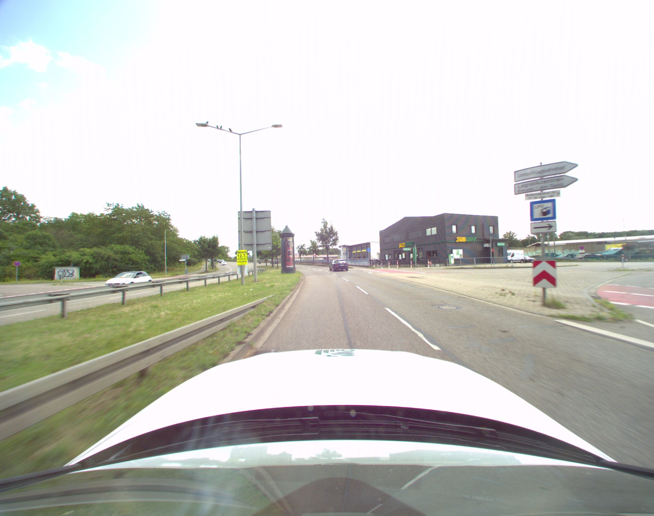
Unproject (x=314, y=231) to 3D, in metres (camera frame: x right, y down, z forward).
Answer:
(-3.44, -5.16, 50.27)

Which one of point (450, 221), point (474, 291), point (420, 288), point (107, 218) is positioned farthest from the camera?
point (107, 218)

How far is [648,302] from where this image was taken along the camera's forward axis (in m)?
6.98

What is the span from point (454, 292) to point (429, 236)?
29.6 m

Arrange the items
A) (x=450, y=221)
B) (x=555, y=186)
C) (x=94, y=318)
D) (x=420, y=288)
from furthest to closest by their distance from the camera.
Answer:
(x=450, y=221) > (x=420, y=288) > (x=94, y=318) > (x=555, y=186)

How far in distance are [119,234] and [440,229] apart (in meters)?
59.9

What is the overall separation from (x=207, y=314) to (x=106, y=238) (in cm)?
5959

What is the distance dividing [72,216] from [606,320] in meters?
102

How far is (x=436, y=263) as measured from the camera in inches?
1301

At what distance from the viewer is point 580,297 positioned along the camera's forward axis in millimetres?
8158

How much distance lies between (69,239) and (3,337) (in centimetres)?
6605

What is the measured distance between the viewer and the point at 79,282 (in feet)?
119

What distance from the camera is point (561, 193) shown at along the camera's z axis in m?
6.81

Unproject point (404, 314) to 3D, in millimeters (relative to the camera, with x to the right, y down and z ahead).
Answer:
(1943, 1538, 6531)

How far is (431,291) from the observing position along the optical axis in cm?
1031

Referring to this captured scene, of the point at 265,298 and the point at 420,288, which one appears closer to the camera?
the point at 265,298

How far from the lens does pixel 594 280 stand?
497 inches

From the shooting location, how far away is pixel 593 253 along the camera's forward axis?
4931 cm

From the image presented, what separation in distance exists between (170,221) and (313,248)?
32421mm

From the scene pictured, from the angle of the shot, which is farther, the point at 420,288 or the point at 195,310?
the point at 420,288

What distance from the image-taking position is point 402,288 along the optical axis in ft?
38.4

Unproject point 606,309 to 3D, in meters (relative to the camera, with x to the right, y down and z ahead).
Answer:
(6.94, 1.32, 6.18)

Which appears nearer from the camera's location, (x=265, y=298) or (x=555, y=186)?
(x=555, y=186)
